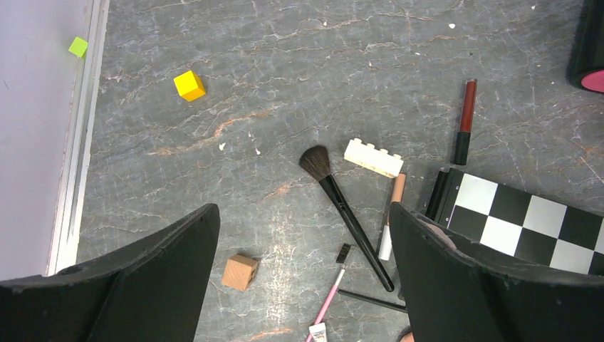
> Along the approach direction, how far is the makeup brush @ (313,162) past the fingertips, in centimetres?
16.0 cm
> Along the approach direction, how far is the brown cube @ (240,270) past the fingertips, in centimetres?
5.5 cm
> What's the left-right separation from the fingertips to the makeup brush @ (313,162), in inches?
right by 0.4 in
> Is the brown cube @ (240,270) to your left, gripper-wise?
yes
